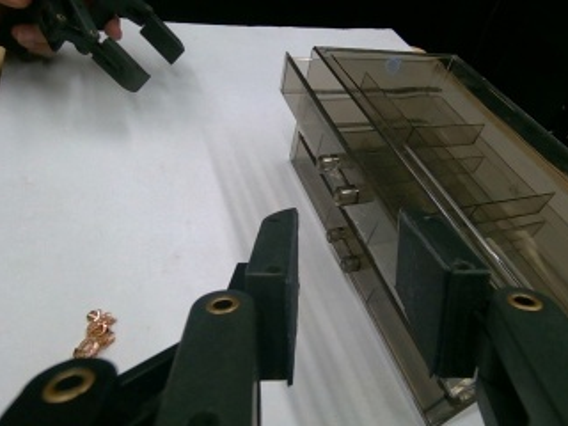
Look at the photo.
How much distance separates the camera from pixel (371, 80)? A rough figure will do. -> That's 30 centimetres.
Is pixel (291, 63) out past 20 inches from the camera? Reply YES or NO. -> NO.
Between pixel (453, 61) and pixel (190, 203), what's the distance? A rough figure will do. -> Close to 24 centimetres.
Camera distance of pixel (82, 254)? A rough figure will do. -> Somewhere near 25 centimetres.
